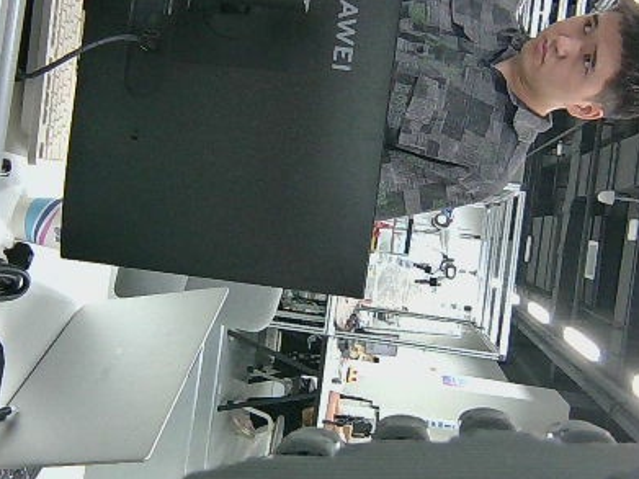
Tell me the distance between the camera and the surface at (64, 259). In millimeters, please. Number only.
844
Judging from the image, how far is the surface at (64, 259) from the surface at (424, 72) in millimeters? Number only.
677
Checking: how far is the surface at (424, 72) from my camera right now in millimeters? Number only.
1249
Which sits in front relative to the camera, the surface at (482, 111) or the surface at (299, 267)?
surface at (299, 267)
